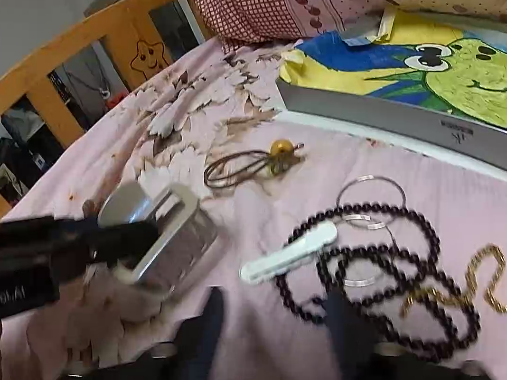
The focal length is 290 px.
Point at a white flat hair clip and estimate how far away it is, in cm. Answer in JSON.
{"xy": [290, 253], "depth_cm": 16.1}
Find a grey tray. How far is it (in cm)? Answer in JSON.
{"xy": [423, 127], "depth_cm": 18.0}
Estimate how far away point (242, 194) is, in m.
0.21
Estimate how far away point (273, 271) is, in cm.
15.9
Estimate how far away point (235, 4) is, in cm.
40.4
